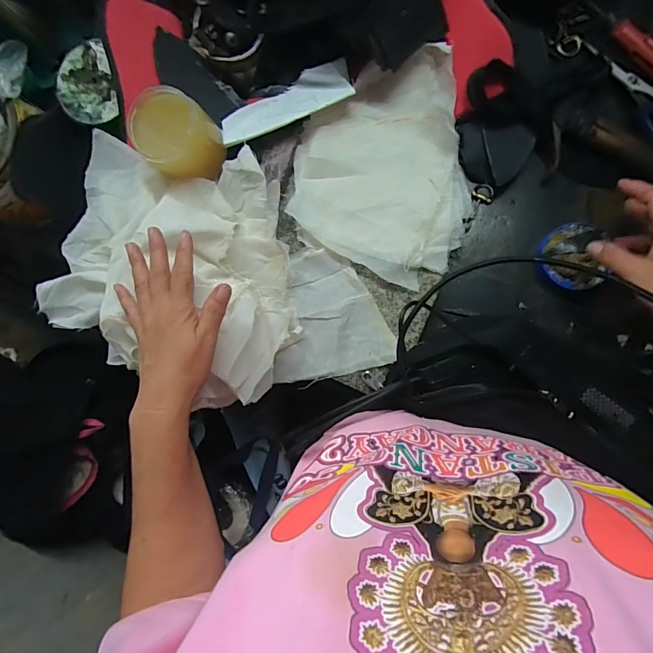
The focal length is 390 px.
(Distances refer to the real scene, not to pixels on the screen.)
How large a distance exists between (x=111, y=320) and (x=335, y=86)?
348 millimetres

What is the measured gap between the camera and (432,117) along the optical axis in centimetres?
43.6

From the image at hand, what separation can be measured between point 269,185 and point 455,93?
232 mm

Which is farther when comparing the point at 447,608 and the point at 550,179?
the point at 550,179

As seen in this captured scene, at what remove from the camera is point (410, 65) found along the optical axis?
43.2 centimetres

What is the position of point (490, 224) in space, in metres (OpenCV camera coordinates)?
(0.192, -0.120, 0.462)

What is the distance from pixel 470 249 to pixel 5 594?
0.800 metres

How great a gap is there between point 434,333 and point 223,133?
32.2 cm

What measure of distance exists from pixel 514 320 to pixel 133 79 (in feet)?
1.686

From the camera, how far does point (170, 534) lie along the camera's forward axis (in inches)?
12.59

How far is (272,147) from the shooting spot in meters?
0.455

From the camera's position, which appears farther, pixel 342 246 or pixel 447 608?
pixel 342 246

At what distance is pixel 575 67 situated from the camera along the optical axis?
44.8 cm

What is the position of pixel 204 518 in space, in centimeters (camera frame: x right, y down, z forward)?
(-10.9, 17.1, 35.3)

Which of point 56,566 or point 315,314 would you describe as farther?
point 56,566

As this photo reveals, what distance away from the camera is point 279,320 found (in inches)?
16.93

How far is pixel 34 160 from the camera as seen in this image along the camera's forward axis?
17.92 inches

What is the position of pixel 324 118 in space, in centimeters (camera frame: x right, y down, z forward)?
(-0.2, -24.3, 46.2)

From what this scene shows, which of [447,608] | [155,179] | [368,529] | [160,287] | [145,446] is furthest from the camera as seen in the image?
[155,179]

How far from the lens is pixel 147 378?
1.155ft

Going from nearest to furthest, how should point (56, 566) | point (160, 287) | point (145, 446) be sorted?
point (145, 446) < point (160, 287) < point (56, 566)

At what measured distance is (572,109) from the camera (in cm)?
42.7

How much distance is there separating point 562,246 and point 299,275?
0.928ft
